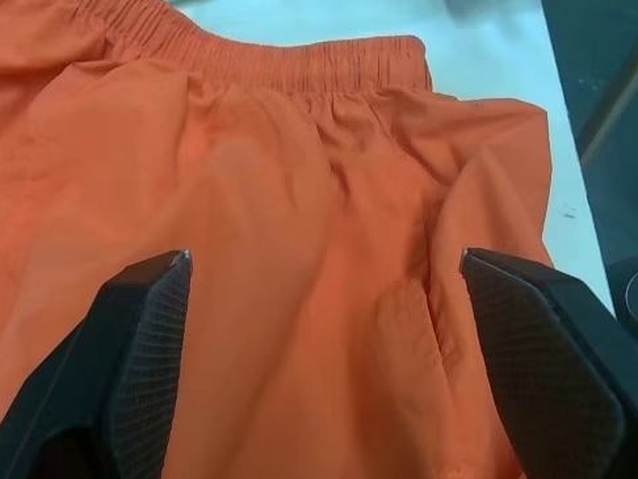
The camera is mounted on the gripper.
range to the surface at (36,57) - 20.9 cm.
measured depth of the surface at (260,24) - 29.4 cm.
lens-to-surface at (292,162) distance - 20.1 cm.
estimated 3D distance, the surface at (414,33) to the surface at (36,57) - 19.7 cm.
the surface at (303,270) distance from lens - 17.6 cm.
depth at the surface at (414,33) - 29.3 cm.
